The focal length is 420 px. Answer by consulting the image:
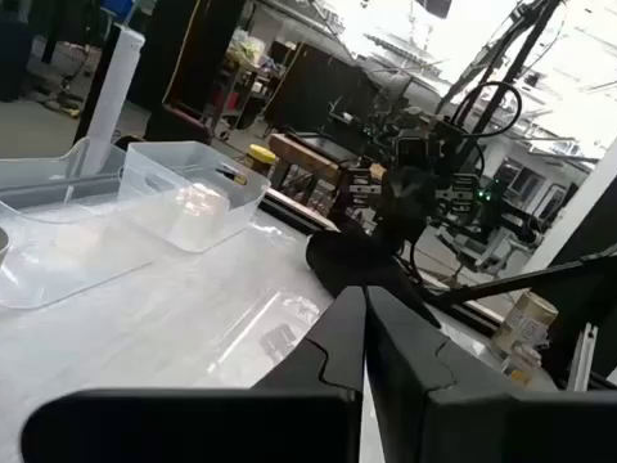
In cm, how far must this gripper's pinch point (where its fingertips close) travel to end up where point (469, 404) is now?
6.2

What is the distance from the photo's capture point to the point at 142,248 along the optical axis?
0.466m

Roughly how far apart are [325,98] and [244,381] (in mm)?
4353

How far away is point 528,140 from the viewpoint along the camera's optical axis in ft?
14.754

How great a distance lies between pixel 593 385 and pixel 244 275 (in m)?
0.653

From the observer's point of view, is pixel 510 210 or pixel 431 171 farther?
pixel 510 210

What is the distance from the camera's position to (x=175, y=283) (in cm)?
43.3

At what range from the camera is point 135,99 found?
395.7 centimetres

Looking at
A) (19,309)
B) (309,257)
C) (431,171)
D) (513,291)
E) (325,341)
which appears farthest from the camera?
(513,291)

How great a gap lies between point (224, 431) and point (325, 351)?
1.39 inches

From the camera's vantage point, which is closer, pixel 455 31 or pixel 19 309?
pixel 19 309

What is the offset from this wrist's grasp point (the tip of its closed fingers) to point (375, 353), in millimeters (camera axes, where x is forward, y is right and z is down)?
(-21, -1, 6)

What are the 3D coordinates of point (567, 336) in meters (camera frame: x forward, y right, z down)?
(0.693, 0.449, 0.182)

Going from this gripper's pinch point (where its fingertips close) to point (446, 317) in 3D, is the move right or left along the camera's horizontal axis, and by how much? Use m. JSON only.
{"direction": "right", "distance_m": 0.227}

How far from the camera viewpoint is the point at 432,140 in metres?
0.575

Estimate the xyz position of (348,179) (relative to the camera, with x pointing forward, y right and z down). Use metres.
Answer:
(0.600, 0.059, -0.075)

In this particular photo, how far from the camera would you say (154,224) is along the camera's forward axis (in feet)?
1.639

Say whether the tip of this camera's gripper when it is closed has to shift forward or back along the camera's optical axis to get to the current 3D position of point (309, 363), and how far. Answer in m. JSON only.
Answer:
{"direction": "back", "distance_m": 0.044}

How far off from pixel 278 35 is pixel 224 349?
4.441 meters

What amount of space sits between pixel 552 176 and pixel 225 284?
4.933 meters

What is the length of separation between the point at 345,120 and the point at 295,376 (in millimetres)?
3071

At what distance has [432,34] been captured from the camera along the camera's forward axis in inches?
145.82

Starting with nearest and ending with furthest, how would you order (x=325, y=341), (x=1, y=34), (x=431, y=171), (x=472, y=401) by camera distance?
(x=472, y=401)
(x=325, y=341)
(x=431, y=171)
(x=1, y=34)

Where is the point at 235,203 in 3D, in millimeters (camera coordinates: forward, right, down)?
(625, -107, -41)

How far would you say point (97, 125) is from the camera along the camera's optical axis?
2170 mm

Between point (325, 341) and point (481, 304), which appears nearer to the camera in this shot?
point (325, 341)

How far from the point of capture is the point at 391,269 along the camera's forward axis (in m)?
0.640
